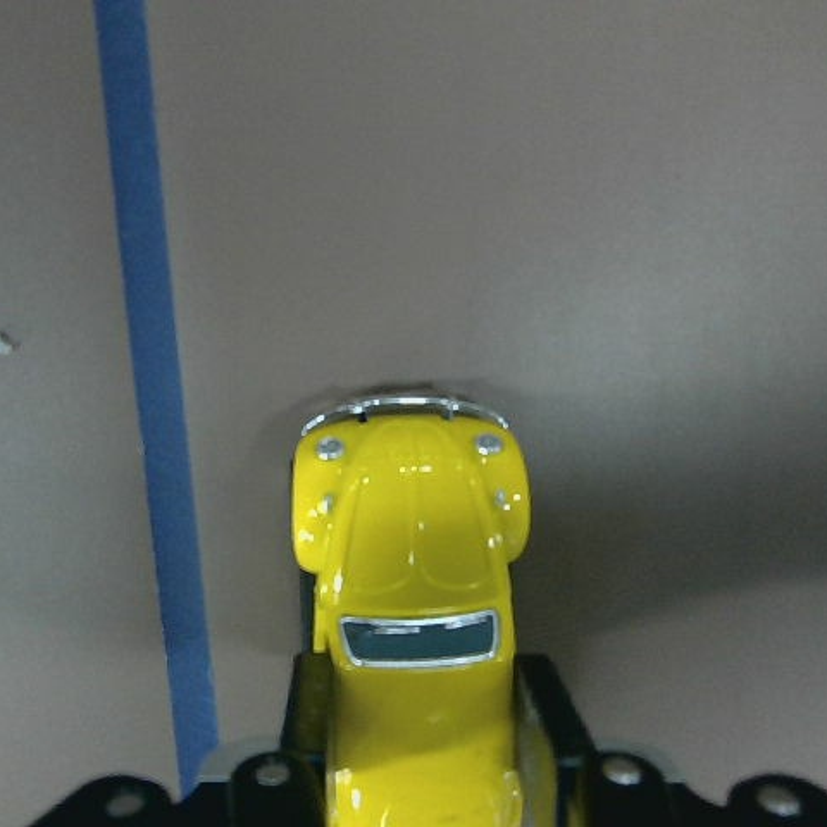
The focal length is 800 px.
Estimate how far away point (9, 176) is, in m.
0.160
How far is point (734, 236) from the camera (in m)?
0.170
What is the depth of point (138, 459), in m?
0.171
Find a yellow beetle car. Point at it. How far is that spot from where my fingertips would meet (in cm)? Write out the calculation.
Where the fingertips would meet: at (421, 703), depth ≈ 16.0 cm
Yellow beetle car: at (410, 481), depth ≈ 14.6 cm
Forward = object depth − fingertip depth = 14.6 − 16.0 = -1.4 cm
Right of the fingertips ≈ -0.3 cm
Down from the fingertips ≈ -4.6 cm
Total distance = √(forward² + right² + down²) = √((-1.4)² + (-0.3)² + (-4.6)²) = 4.8 cm
